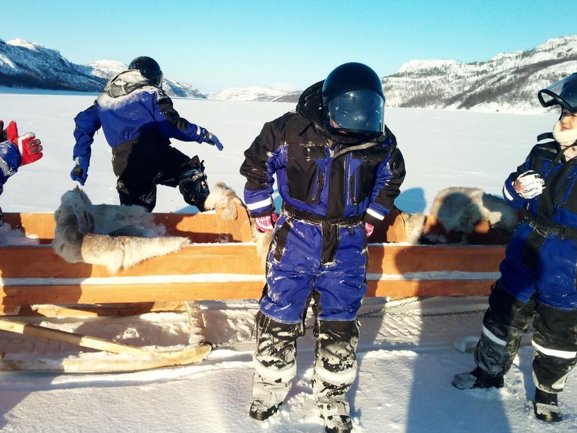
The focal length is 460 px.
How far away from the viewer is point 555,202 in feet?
8.40

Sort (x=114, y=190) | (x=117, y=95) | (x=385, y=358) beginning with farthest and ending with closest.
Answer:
(x=114, y=190) → (x=117, y=95) → (x=385, y=358)

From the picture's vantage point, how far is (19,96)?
29.2 m

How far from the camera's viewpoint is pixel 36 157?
203cm

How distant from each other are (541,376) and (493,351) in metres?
0.27

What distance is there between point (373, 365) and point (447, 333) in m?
0.88

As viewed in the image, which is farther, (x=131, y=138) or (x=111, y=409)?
(x=131, y=138)

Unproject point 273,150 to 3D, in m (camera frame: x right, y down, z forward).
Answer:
(-0.08, -0.33, 2.31)

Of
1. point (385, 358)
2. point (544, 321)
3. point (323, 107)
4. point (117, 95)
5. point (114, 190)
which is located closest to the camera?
point (323, 107)

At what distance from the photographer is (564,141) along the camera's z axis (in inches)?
100

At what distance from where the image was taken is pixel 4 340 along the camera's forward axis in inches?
122

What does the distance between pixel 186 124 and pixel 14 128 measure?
2166 mm

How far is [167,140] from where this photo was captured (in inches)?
172

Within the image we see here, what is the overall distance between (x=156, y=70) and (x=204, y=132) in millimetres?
766

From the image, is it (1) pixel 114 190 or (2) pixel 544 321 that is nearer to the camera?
(2) pixel 544 321

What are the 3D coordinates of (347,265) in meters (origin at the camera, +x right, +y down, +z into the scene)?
(0.29, 0.24, 2.37)

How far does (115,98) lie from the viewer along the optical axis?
13.2 feet

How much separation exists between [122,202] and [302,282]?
2710 mm

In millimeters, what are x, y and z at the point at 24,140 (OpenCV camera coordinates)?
(-1206, -345, 2043)

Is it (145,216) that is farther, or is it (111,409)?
(145,216)

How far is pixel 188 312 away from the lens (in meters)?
3.37

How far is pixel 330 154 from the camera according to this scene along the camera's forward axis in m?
2.24

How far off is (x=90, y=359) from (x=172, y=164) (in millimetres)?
2105
